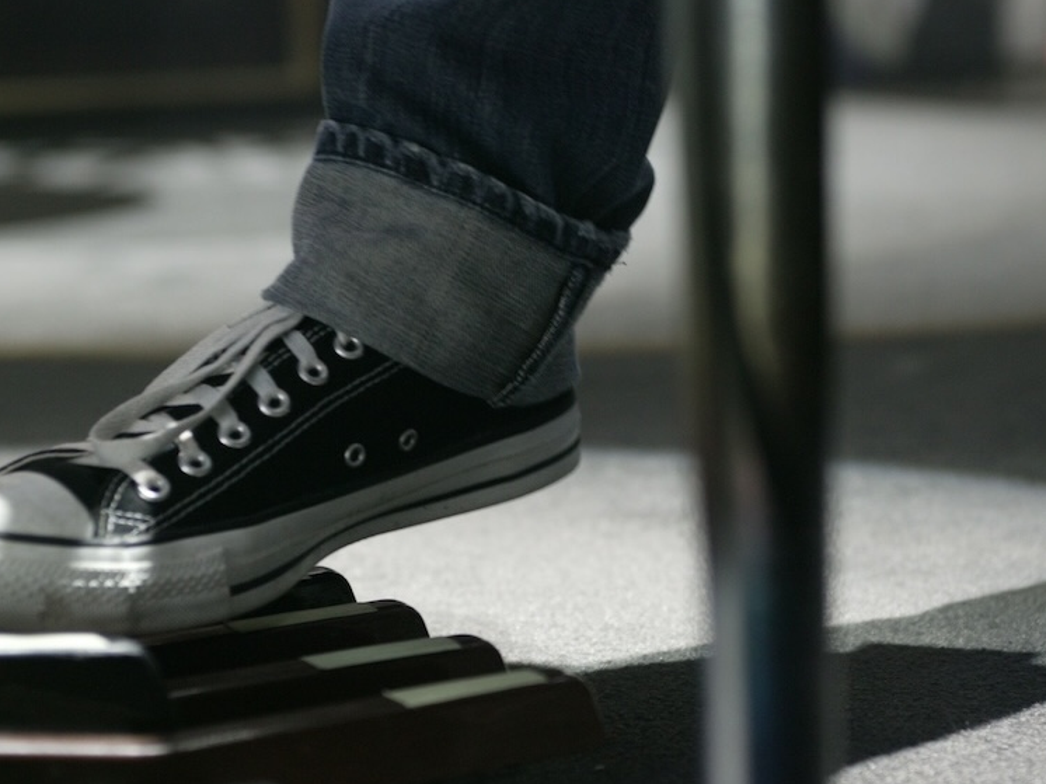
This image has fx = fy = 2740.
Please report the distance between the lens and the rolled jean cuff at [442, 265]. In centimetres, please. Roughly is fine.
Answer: About 112 centimetres from the camera.
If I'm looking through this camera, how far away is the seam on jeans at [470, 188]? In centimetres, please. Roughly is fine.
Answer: About 112 centimetres.
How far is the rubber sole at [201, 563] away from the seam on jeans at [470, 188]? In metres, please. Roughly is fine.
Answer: roughly 0.19 metres
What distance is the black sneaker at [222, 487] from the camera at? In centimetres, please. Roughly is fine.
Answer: About 107 centimetres.
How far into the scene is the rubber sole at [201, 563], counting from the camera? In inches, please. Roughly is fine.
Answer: The rubber sole at [201, 563] sits about 42 inches away.
